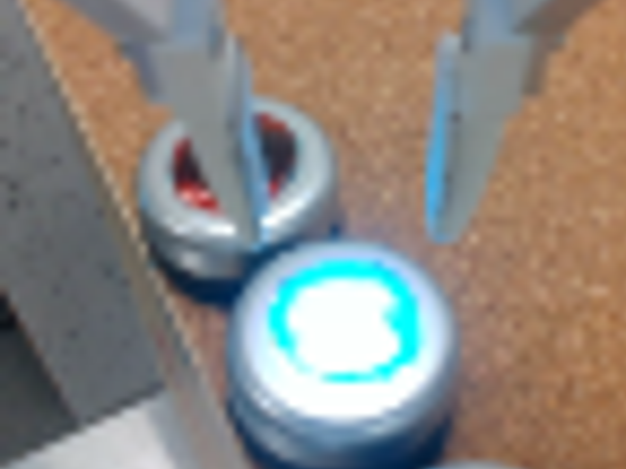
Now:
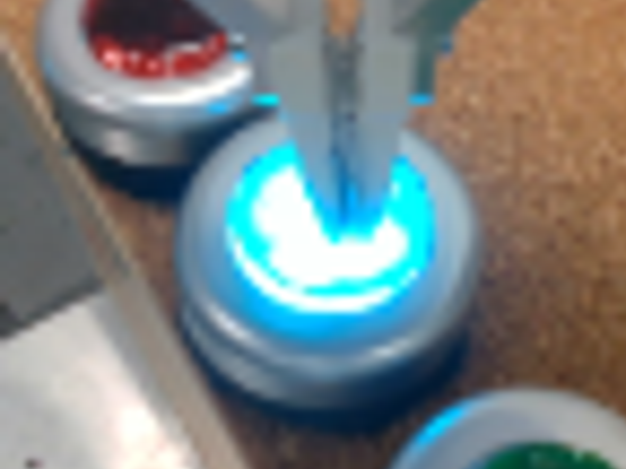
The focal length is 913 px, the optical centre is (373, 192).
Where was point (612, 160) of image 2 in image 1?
[580, 291]
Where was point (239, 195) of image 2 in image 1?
[274, 300]
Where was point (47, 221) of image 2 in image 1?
[112, 328]
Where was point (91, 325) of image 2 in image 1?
[145, 427]
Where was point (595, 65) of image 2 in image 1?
[573, 214]
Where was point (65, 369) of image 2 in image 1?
[120, 464]
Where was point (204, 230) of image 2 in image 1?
[249, 327]
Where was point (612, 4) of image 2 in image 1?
[592, 166]
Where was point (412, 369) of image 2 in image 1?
[399, 443]
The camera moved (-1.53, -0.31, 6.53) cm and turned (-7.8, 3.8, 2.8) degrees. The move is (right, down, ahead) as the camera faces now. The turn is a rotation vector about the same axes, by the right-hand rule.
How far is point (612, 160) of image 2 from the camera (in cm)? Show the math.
In image 1: (580, 291)
Lens distortion: small
With the camera's turn undone = (580, 291) rotated by (7.8, -3.8, -2.8) degrees = (518, 157)
Shift in x = 518 − 612 = -94 px
Pixels from centre = 518 − 373 = 145 px
Depth = (focal length × move right − pixels from centre × move ahead) / shift = (913 × (-1.53) − 145 × 6.53) / (-94) = (-1396.89 − 946.85) / (-94) = -2343.74 / (-94) = 24.9 cm
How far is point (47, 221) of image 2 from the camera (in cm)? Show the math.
In image 1: (112, 328)
Lens distortion: small
With the camera's turn undone = (112, 328) rotated by (7.8, -3.8, -2.8) degrees = (53, 218)
Shift in x = 53 − 47 = 6 px, too small to triangulate
Estimated depth ≈ 133.4 cm
